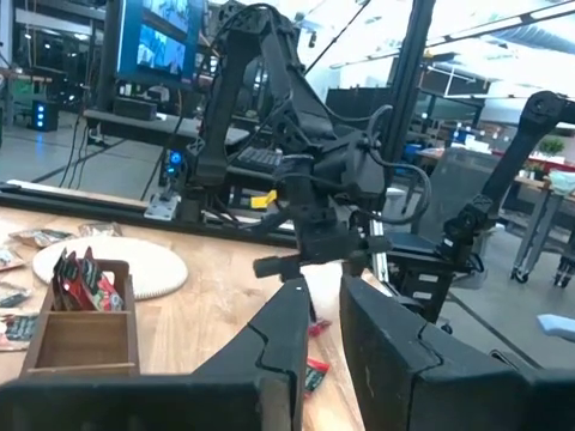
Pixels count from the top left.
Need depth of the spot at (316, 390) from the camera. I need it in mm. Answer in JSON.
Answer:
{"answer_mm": 385}
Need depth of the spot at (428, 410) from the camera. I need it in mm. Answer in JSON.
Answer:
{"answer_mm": 55}
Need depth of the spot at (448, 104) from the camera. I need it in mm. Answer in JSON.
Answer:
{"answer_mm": 4553}
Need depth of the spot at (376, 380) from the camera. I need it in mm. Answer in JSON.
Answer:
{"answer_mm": 75}
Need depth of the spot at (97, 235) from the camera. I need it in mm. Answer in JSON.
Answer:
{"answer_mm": 634}
